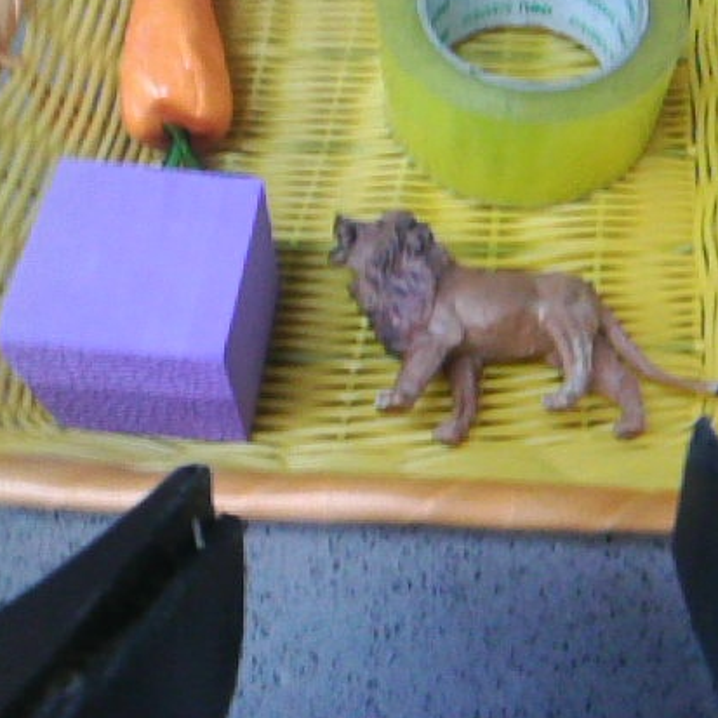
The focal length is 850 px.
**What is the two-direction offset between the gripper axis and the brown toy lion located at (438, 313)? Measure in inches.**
0.1 left, 1.2 down

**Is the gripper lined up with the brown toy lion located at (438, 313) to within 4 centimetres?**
yes

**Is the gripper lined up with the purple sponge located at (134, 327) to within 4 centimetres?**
no

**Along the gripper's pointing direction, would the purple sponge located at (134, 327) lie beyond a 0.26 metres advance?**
no

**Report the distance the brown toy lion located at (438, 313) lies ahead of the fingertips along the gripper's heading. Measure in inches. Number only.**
5.7

